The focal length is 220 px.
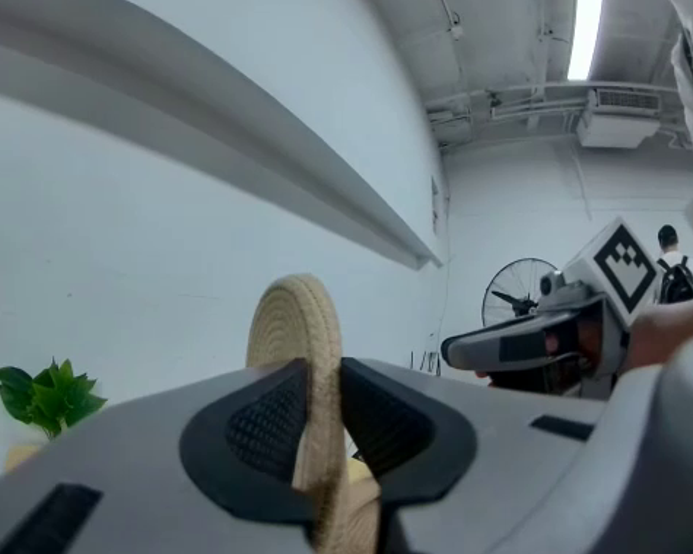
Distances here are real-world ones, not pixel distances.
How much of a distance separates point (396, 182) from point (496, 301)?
50.62 inches

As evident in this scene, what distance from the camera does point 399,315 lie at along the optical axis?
164.3cm

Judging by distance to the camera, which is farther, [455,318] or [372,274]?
[455,318]

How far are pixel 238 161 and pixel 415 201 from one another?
1.129m

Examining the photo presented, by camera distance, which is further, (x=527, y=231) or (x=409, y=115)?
(x=527, y=231)

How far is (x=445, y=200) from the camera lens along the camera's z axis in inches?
102.55

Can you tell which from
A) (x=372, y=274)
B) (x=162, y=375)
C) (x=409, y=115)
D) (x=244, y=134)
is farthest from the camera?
(x=409, y=115)

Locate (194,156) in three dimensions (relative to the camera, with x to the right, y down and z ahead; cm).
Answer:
(-33.3, -26.1, 37.3)

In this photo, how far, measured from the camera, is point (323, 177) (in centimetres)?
71.9

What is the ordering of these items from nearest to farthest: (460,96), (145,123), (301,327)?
(301,327), (145,123), (460,96)

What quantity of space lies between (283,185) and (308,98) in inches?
10.31

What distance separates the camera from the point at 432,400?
2.89 inches

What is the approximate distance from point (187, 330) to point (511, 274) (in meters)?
2.009

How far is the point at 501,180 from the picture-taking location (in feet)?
7.734

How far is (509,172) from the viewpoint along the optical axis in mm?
2301

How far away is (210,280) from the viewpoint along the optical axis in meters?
0.452

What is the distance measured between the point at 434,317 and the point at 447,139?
2289mm

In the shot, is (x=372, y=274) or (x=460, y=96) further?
(x=460, y=96)

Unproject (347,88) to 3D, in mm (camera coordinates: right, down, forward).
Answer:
(19, -656, 606)

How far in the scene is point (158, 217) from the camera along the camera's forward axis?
33.4 cm

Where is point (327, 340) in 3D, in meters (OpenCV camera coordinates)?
(-0.010, 0.036, 0.122)

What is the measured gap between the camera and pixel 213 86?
302mm

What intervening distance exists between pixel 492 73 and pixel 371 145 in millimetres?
2135
